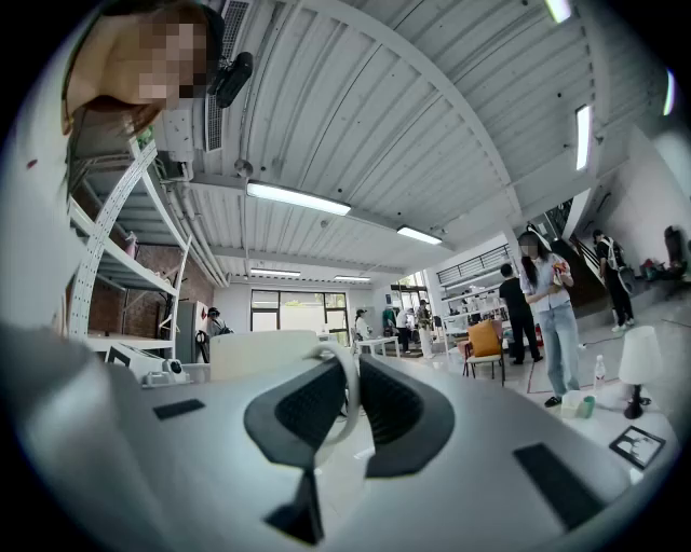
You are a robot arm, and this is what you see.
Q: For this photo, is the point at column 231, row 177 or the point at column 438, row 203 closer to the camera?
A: point at column 231, row 177
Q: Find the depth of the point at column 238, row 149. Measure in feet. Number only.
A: 4.3
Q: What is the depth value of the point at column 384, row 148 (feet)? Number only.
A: 5.1
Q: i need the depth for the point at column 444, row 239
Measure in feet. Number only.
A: 12.4
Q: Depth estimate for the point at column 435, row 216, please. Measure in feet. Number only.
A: 9.4
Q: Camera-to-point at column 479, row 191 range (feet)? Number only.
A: 7.1
